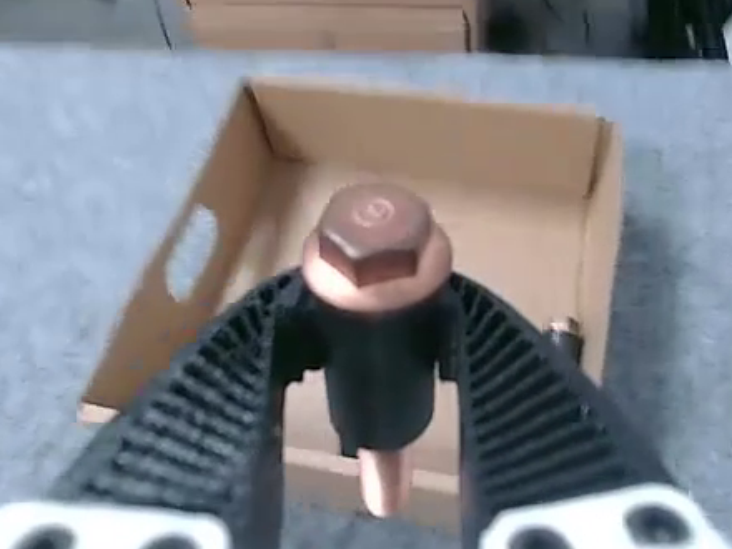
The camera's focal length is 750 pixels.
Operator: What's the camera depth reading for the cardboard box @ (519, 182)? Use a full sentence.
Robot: The cardboard box @ (519, 182) lies at roughly 0.401 metres from the camera.
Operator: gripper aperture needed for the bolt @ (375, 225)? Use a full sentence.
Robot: The bolt @ (375, 225) has a width of 0.017 metres.
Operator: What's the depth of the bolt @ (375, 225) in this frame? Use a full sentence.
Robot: The depth of the bolt @ (375, 225) is 0.113 metres.
